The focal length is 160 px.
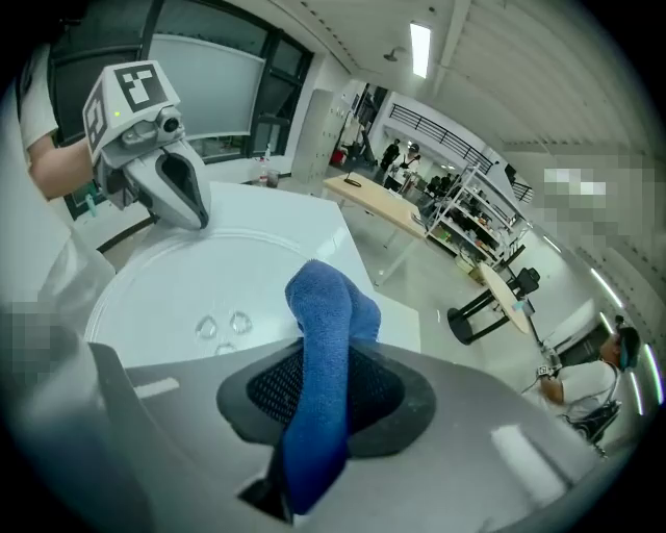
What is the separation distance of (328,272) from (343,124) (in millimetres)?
4457

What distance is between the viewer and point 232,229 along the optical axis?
0.597ft

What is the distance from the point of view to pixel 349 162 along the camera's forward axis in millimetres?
4175

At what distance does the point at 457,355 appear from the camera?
1397 mm

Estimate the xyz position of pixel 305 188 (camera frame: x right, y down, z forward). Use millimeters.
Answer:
(-476, -1352, 2758)

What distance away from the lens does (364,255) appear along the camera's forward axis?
206.6cm

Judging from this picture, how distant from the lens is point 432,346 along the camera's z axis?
4.669ft

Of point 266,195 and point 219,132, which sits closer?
point 266,195

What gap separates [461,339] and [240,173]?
3.949 m

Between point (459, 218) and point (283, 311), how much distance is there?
456.9cm

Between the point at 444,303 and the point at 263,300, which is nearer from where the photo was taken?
the point at 263,300

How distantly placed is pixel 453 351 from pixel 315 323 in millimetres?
2250

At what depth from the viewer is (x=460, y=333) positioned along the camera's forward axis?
5.264 feet

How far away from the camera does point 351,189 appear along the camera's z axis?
1.358m

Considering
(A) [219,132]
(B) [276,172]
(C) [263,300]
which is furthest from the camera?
(B) [276,172]

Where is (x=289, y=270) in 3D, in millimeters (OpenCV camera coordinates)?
(-46, 10, 170)

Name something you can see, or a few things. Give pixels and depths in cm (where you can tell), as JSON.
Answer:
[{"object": "round glass turntable plate", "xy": [177, 276]}, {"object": "blue cloth", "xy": [331, 311], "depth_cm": 8.8}]

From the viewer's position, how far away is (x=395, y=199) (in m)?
1.626
